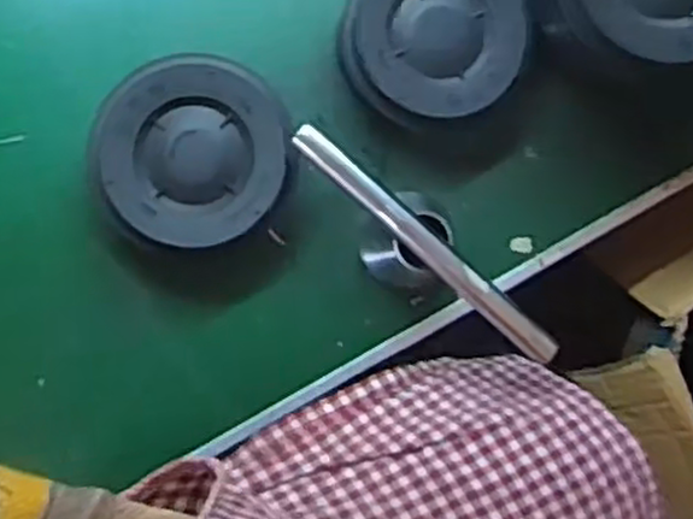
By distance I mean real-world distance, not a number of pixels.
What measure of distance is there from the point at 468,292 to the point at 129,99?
0.23 meters

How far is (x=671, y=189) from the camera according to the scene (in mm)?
606

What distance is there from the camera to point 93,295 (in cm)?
56.1

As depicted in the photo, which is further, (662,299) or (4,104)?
(662,299)

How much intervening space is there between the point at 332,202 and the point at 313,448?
0.493 feet

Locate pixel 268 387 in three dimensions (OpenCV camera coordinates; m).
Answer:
(-0.051, 0.079, 0.576)

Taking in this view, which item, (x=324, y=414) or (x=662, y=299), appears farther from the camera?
(x=662, y=299)

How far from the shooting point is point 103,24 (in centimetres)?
54.7

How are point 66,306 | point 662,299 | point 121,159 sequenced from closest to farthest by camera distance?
point 121,159
point 66,306
point 662,299

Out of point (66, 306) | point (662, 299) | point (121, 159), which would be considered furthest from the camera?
point (662, 299)

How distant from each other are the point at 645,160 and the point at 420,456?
10.25 inches

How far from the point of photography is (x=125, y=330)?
56.7 centimetres

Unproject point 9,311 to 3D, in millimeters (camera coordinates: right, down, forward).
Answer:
(-210, 30, 548)

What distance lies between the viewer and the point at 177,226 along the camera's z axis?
0.51m

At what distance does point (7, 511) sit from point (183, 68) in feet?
0.97

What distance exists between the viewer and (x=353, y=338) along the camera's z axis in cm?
58.3

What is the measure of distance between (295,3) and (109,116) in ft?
0.48

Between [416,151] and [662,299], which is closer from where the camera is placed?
[416,151]

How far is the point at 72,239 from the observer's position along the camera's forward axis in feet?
1.82

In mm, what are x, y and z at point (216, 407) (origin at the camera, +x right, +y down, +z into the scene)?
(-84, 92, 575)

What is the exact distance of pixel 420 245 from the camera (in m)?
0.53

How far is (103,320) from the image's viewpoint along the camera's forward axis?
56.3 centimetres

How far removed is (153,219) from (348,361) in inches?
6.32
